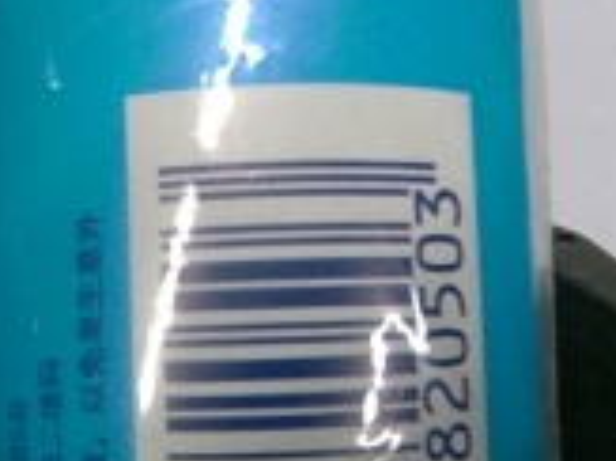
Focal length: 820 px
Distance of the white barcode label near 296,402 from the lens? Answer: 0.063 m
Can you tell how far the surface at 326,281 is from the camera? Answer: 0.065 m
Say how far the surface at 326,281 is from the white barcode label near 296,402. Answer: 0.010 m
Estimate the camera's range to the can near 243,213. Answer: 0.064 m
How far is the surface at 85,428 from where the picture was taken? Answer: 0.063 m
